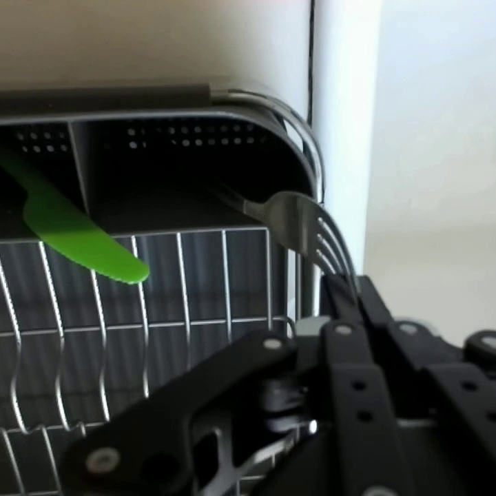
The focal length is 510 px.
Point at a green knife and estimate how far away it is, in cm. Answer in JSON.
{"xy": [77, 231], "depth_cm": 22.3}
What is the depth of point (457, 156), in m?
0.570
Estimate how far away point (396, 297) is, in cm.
63.7
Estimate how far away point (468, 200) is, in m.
0.593
